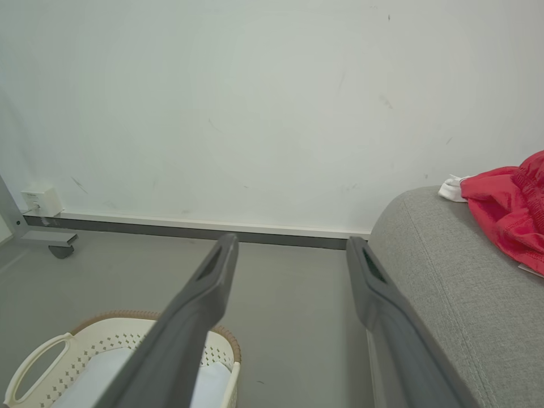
the spot at (x=318, y=118) vs the spot at (x=359, y=354) farther: the spot at (x=318, y=118)
the seat at (x=472, y=329) or the spot at (x=527, y=371) nearer camera: the spot at (x=527, y=371)
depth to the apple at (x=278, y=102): not in frame
the spot at (x=424, y=157) distance from viewpoint: 66.7 cm
